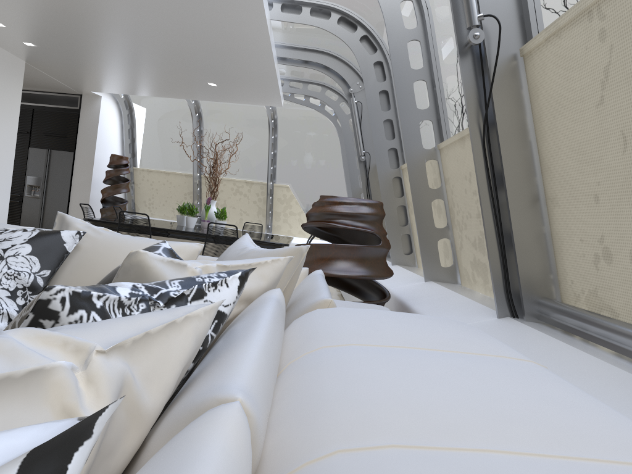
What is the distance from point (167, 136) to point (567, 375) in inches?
412

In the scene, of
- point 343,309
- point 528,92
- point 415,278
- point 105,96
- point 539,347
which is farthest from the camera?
point 105,96

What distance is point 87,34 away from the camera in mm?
6397

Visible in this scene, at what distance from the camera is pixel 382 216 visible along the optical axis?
3.33m

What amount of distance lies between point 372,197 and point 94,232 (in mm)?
5210

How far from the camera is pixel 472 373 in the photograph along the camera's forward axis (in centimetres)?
83

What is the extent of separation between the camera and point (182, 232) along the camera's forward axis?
21.4ft

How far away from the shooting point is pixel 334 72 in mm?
7078

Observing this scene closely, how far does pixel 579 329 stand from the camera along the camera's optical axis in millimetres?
2108

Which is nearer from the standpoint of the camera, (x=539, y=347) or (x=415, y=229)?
(x=539, y=347)

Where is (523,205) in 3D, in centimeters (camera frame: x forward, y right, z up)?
(244, 93, 14)

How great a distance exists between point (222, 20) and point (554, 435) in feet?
17.8

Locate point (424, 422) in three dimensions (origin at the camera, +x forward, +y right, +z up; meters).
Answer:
(0.61, 0.12, -0.21)

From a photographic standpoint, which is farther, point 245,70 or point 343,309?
point 245,70

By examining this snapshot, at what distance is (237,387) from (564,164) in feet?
6.46

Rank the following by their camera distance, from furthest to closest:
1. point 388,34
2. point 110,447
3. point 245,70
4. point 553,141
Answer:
1. point 245,70
2. point 388,34
3. point 553,141
4. point 110,447

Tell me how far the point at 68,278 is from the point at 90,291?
1.29 meters

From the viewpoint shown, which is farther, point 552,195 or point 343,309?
point 552,195

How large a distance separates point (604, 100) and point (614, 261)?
0.56 meters

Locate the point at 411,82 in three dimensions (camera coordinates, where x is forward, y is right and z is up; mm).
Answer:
(4034, 703, 1139)

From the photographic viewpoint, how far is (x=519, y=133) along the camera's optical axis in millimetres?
2433

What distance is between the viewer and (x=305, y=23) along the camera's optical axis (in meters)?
5.52

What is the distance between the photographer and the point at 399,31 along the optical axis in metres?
4.02
